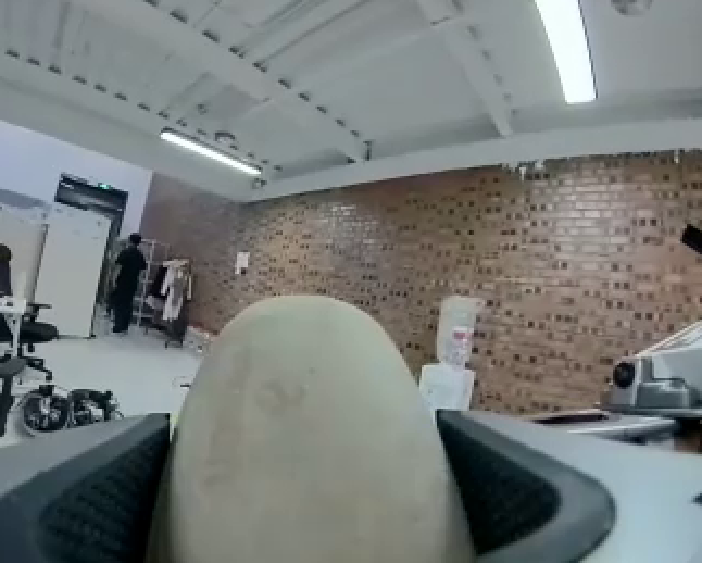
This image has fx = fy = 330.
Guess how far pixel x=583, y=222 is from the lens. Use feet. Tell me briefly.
It's 6.9 feet away.
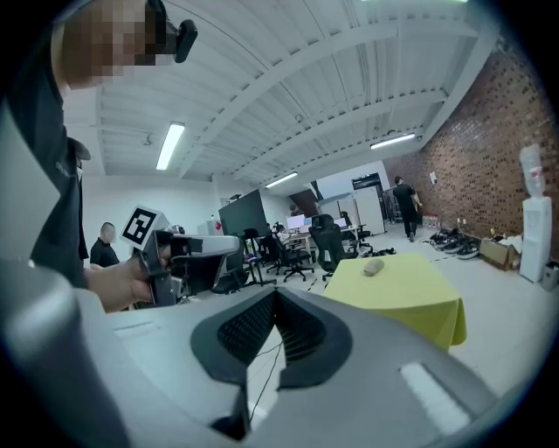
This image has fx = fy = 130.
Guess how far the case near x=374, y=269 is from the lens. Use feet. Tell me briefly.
It's 2.0 feet away.
